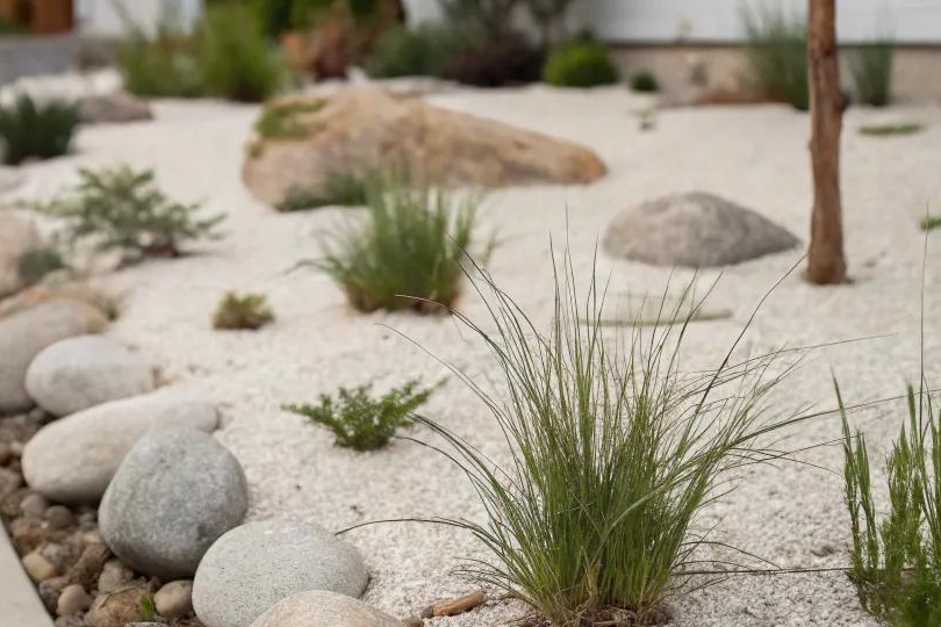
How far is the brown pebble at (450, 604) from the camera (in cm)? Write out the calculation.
Endpoints: (422, 614), (487, 596)
True size ~ 12.5 cm
Size in the image = sqrt((487 - 422)**2 + (614 - 596)**2) = 67 px
Focal length ~ 1400 px
Depth = focal length * true size / size in the image = 1400 * 12.5 / 67 = 261.2 cm
